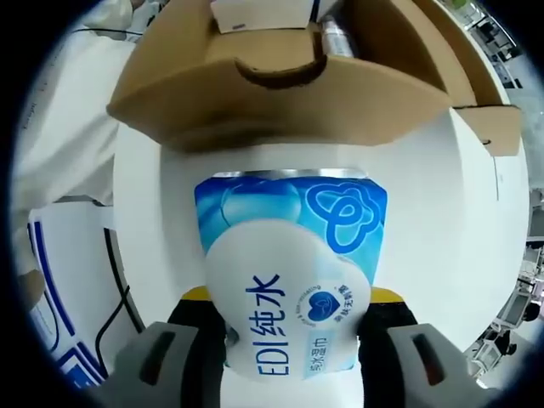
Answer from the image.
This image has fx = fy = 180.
The spot at pixel (300, 201) is at a depth of 75 mm.
The spot at pixel (396, 307) is at a depth of 66 mm.
The spot at pixel (267, 267) is at a depth of 65 mm.
The spot at pixel (280, 297) is at a depth of 64 mm.
The spot at pixel (275, 232) is at a depth of 66 mm.
The spot at pixel (177, 136) is at a depth of 86 mm.
The camera sees the spot at pixel (439, 223) at a depth of 137 mm.
